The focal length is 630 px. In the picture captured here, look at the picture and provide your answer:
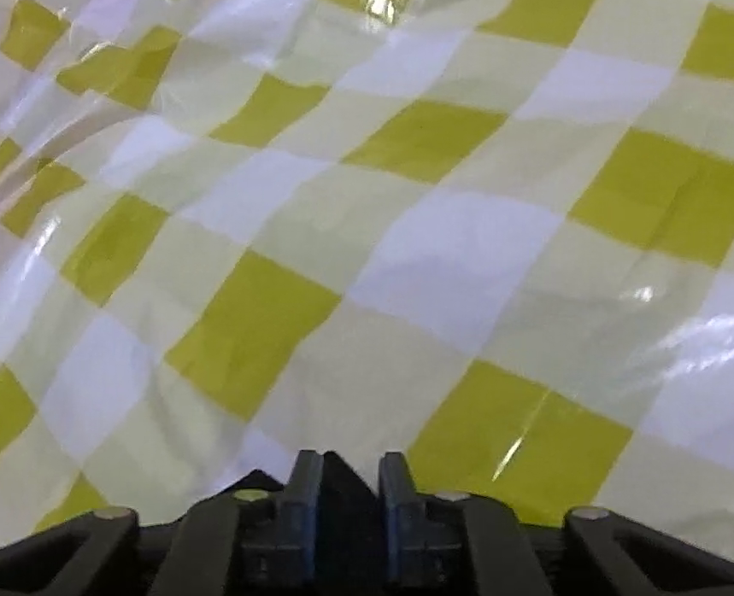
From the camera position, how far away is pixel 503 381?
177mm

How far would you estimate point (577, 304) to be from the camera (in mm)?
181

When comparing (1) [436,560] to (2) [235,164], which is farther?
(2) [235,164]

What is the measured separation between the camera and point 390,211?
0.778 feet

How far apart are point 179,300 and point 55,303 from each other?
8.6 cm

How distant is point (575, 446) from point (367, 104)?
20.4cm

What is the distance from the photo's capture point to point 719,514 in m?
0.13

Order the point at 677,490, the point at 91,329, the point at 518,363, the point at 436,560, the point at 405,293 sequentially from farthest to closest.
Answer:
the point at 91,329
the point at 405,293
the point at 518,363
the point at 677,490
the point at 436,560

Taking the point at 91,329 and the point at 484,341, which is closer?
the point at 484,341

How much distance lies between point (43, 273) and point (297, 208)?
0.15 m

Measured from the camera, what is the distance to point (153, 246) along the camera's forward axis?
283 mm

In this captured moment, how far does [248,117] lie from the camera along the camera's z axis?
0.34 metres

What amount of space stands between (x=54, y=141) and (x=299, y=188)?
0.686 ft

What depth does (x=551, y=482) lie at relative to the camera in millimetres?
153

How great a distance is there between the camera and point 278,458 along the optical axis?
0.627 feet

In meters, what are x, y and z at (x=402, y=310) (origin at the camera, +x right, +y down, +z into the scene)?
(0.011, 0.004, 0.206)

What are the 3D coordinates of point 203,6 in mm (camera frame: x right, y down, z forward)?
(-102, -185, 365)

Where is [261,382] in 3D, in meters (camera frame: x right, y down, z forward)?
(-0.035, 0.029, 0.212)

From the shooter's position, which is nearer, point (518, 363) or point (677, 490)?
point (677, 490)

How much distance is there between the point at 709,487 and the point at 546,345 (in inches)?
2.46

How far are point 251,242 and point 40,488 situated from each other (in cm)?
13.5

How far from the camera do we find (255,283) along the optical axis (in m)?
0.24

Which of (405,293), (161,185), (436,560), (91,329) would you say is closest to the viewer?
(436,560)
